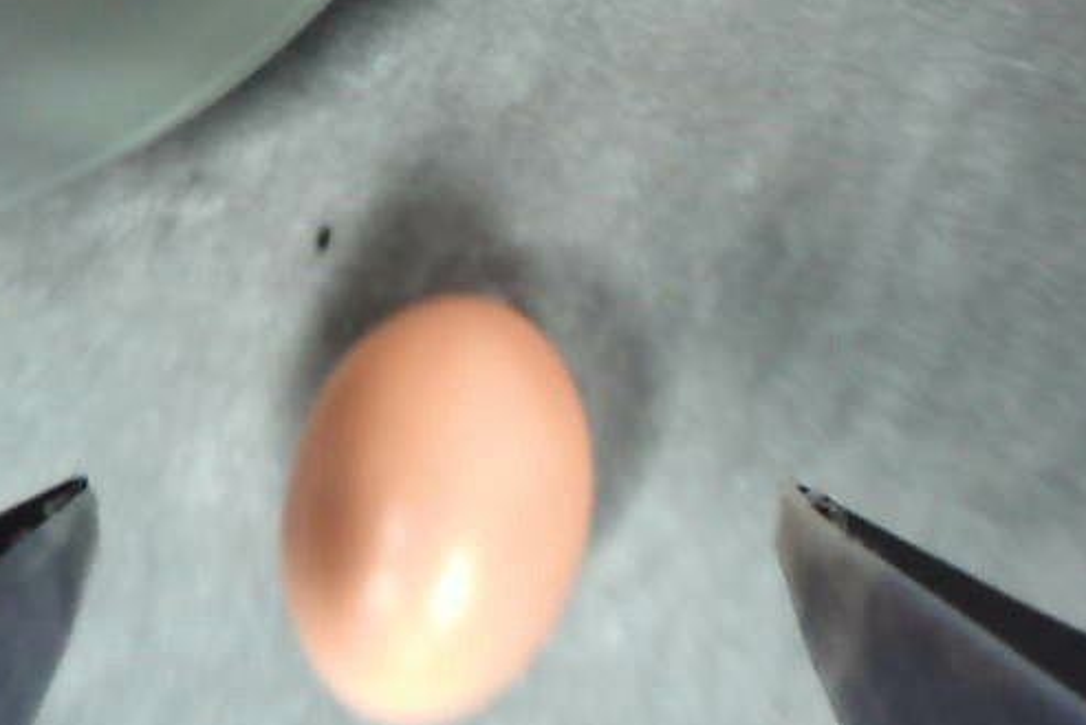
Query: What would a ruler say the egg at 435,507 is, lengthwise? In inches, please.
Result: 2.4 in
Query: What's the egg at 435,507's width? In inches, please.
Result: 1.6 in
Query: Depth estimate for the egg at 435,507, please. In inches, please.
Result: 5.0 in
